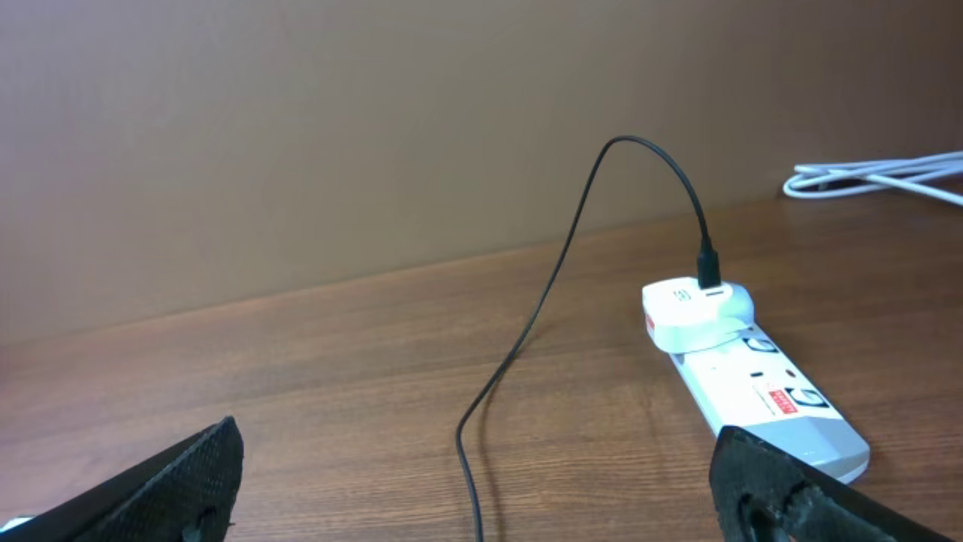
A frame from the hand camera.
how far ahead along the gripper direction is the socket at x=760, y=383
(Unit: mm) 172 millimetres
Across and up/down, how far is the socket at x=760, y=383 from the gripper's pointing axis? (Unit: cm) right 17.4 centimetres and down 11.6 centimetres
